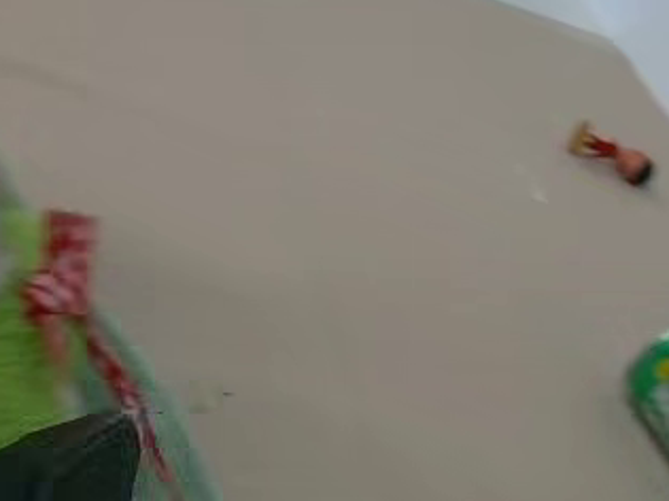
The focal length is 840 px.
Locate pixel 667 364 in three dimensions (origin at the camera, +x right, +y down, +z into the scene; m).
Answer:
(0.150, 0.051, 0.370)

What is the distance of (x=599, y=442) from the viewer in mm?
371

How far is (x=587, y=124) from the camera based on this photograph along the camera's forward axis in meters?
0.582

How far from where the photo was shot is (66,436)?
0.285 ft

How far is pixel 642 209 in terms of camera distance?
1.857ft

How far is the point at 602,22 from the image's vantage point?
0.825 meters

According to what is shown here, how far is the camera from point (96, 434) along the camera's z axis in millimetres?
89

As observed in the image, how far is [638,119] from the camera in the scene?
68.2cm

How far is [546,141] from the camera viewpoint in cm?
58.2

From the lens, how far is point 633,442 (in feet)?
1.243

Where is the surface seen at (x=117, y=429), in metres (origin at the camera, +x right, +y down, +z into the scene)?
(-0.025, 0.021, 0.095)
